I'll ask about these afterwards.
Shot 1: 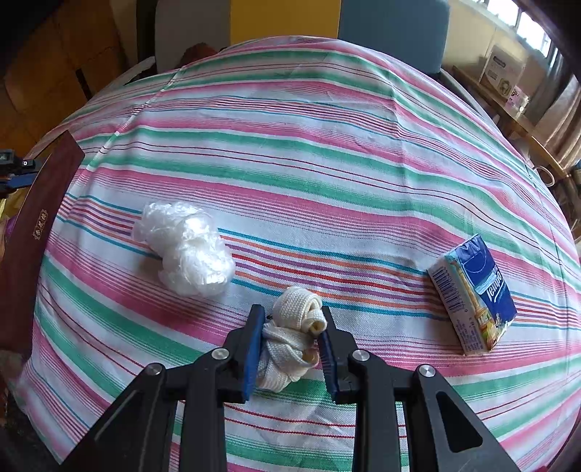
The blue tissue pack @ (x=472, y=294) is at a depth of 4 in.
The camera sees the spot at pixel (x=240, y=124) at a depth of 8 in.
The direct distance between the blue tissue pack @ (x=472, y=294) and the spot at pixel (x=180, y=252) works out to 7 in.
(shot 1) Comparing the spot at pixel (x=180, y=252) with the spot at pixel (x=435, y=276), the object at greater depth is the spot at pixel (x=435, y=276).
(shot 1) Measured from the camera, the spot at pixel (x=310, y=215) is 6 in away.
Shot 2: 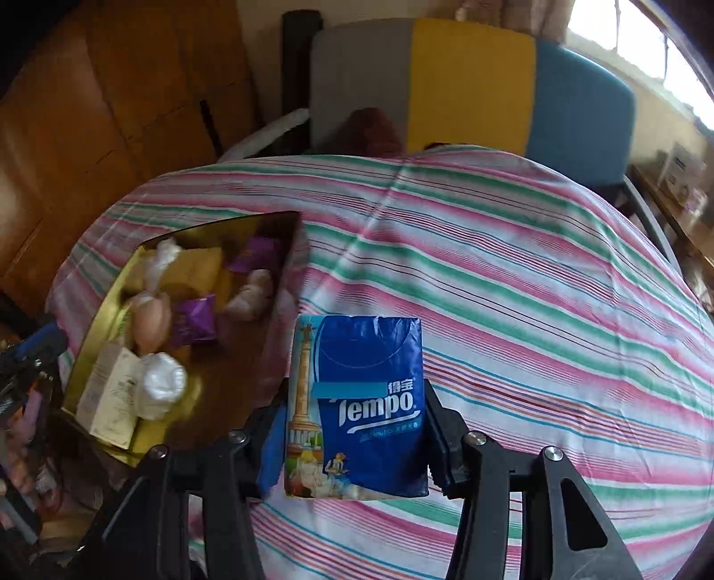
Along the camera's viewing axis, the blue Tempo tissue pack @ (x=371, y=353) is 4 in out.
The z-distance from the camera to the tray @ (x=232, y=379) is 9 in.
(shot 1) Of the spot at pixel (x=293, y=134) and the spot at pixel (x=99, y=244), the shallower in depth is the spot at pixel (x=99, y=244).
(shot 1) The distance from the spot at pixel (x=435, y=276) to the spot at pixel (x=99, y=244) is 10 in.
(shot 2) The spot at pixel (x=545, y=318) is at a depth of 9 in.
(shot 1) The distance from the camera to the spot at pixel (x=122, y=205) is 6 in.
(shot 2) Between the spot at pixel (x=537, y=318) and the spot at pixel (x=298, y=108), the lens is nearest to the spot at pixel (x=537, y=318).
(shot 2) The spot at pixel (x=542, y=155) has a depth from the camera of 23 in.
